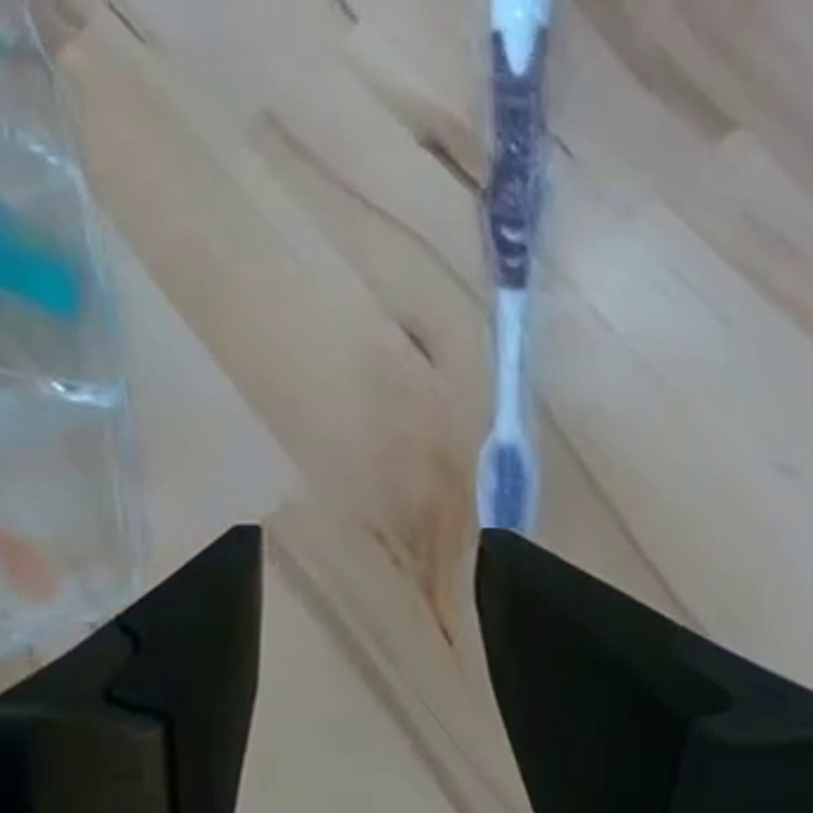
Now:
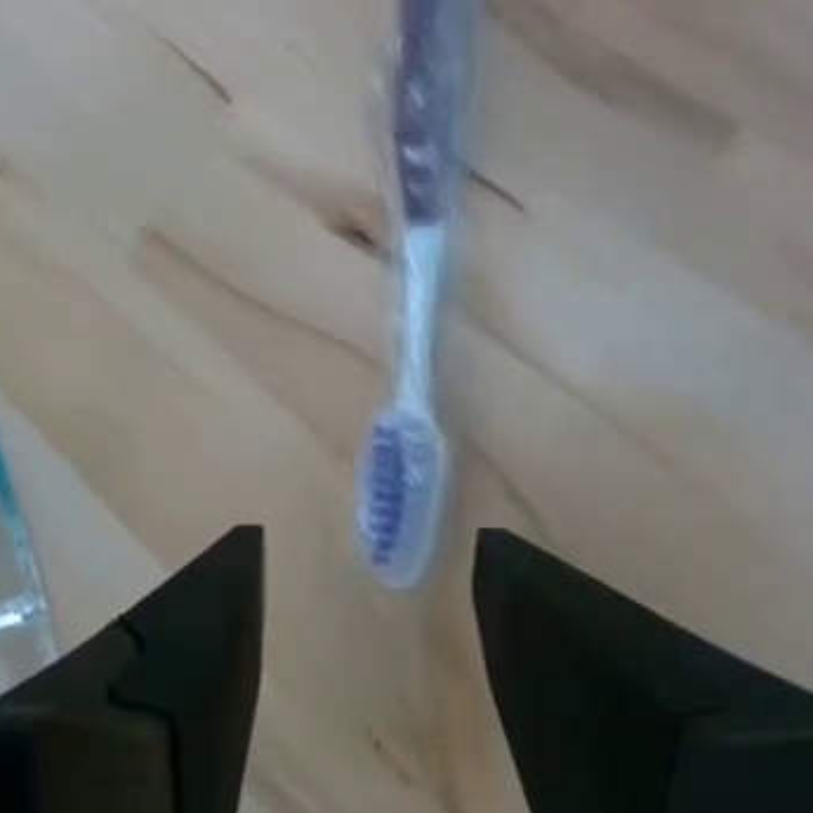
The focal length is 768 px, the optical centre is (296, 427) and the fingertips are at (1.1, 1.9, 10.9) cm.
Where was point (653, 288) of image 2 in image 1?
[657, 235]
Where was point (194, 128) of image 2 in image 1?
[318, 37]
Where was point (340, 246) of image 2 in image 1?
[424, 156]
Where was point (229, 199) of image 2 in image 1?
[339, 101]
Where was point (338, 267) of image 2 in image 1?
[418, 171]
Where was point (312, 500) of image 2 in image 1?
[368, 351]
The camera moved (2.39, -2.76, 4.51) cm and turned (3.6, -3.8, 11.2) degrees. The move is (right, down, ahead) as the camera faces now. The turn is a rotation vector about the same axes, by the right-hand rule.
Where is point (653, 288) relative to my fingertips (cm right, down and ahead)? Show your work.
Same point in image 1: (657, 235)
Lens distortion: small
With the camera's turn undone = (657, 235) rotated by (-3.6, 3.8, -11.2) degrees = (673, 208)
Shift in y = 208 - 288 = -80 px
Pixels from centre = 208 - 427 = -219 px
Depth = (focal length * move down - pixels from centre * move ahead) / shift = (768 * (-2.76) - (-219) * 4.51) / (-80) = (-2119.68 - (-987.69)) / (-80) = -1131.99 / (-80) = 14.1 cm
Right of the camera = (x - centre x) * depth / focal length = (653 - 296) * 14.1 / 768 = 6.6 cm
Down from the camera = (y - centre y) * depth / focal length = (288 - 427) * 14.1 / 768 = -2.6 cm
From the fingertips = (right, down, depth) - fingertips = (6.6, -2.6, 14.1) - (1.1, 1.9, 10.9) = (5.5, -4.5, 3.2) cm
Between the fingers? no
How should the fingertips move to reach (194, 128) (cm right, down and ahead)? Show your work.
Same point in image 1: (318, 37)
Lens distortion: small
With the camera's turn undone = (318, 37) rotated by (-3.6, 3.8, -11.2) degrees = (298, 93)
Shift in x = 298 - 194 = 104 px
Pixels from centre = 298 - 296 = 2 px
Depth = (focal length * move right - pixels from centre * move ahead) / shift = (768 * 2.39 - 2 * 4.51) / 104 = (1835.52 - 9.02) / 104 = 1826.5 / 104 = 17.6 cm
Right of the camera = (x - centre x) * depth / focal length = (194 - 296) * 17.6 / 768 = -2.3 cm
Down from the camera = (y - centre y) * depth / focal length = (128 - 427) * 17.6 / 768 = -6.9 cm
From the fingertips = (right, down, depth) - fingertips = (-2.3, -6.9, 17.6) - (1.1, 1.9, 10.9) = (-3.4, -8.8, 6.7) cm
Between the fingers? no
